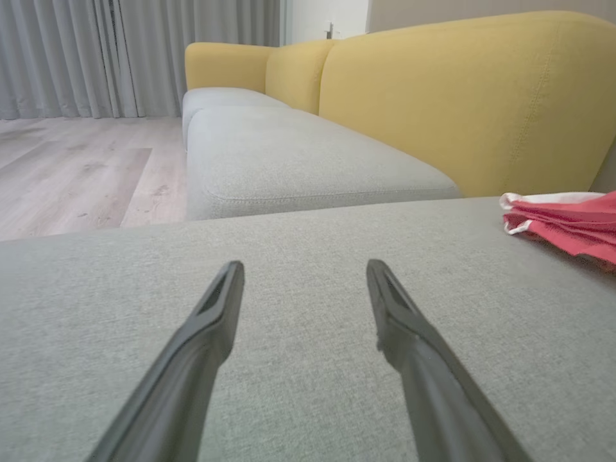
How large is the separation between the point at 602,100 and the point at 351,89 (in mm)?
802

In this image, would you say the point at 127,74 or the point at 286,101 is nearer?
the point at 286,101

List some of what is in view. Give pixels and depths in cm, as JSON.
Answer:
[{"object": "garment", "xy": [611, 224], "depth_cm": 27.2}]

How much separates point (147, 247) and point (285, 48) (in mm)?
2231

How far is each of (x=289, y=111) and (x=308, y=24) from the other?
1.577 meters

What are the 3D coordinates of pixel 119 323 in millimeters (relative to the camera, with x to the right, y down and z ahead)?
(-116, 57, 187)

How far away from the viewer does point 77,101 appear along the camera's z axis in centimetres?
291.4

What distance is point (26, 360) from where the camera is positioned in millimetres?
159

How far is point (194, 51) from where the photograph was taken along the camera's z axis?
2379 mm

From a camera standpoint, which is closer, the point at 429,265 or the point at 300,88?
the point at 429,265

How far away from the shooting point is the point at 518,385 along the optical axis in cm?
16.6

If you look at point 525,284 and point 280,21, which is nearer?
point 525,284

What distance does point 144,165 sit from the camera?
5.636ft

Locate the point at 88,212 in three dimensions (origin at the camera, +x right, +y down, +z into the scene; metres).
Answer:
(-0.841, -0.073, 1.177)

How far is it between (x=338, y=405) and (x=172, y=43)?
3.664 m

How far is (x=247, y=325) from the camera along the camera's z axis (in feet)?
0.627

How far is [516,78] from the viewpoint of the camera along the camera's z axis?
0.609 metres

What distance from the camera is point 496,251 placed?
0.302 metres
